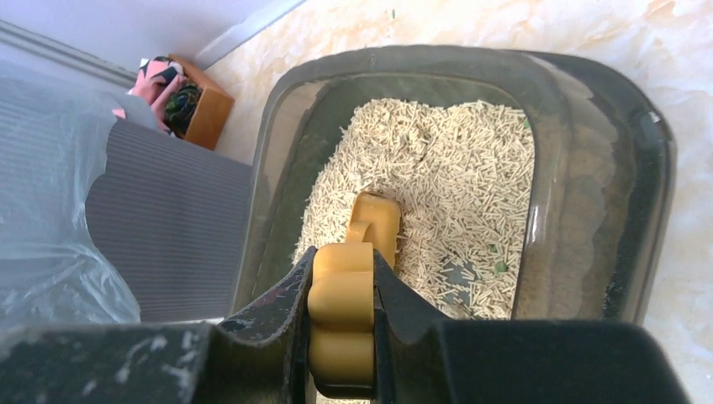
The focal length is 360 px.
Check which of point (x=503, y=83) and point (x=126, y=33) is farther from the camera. point (x=126, y=33)
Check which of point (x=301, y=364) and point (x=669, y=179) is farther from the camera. point (x=669, y=179)
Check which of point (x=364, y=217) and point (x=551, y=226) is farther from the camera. point (x=364, y=217)
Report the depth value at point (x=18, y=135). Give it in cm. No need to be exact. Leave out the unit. 27
